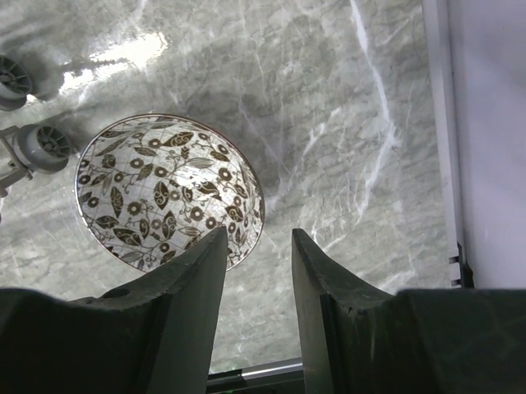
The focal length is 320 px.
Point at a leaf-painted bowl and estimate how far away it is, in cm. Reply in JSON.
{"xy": [161, 180], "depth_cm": 24.3}
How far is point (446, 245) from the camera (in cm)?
27.7
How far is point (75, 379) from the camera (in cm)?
4.3
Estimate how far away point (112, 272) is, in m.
0.301
